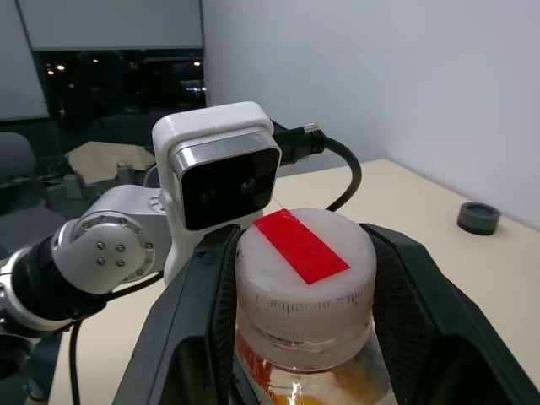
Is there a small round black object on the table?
Yes, there is.

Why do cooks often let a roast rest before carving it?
Resting helps the meat hold on to its juices when it is cut.

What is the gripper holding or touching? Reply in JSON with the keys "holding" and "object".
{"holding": true, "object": "clear container with a whitish lid"}

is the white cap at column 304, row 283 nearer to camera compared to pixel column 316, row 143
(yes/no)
yes

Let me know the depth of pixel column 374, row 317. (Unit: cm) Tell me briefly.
About 8.4 cm from the camera.

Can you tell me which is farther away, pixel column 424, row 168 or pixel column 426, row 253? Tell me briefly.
Pixel column 424, row 168, by depth.

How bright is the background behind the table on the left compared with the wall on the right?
The background on the left is much darker than the pale wall on the right.

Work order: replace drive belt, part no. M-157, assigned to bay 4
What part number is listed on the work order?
M-157

